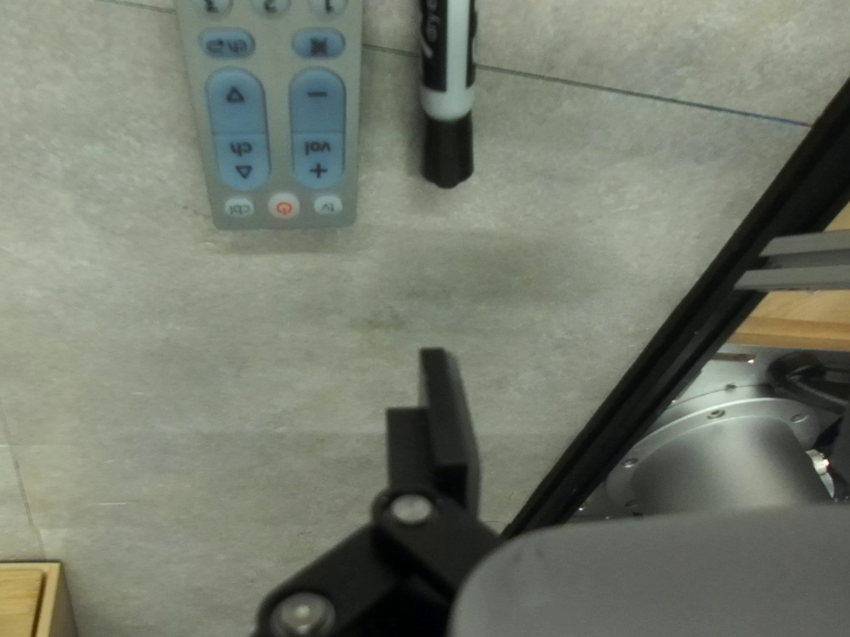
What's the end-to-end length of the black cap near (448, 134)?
0.022 m
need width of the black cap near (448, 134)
0.016 m
